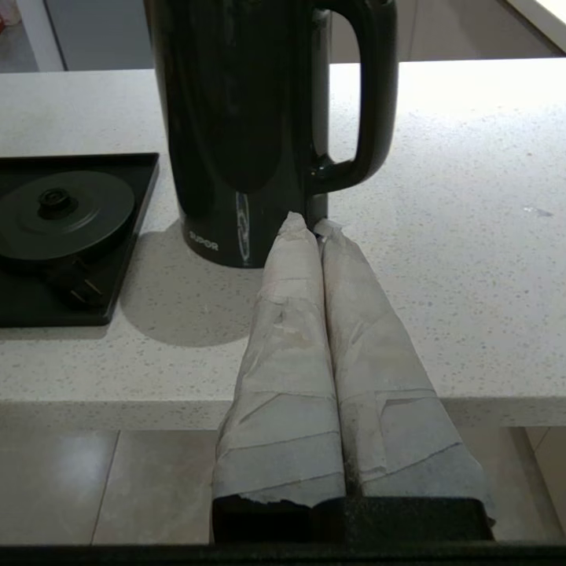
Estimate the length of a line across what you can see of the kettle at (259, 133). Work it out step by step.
Actual span ≈ 16.4 cm
Opposite edges: (167, 133), (391, 133)
Apparent span = 391 - 167 = 224 px
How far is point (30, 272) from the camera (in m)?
0.436
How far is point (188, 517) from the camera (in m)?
1.157
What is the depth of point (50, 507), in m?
1.179
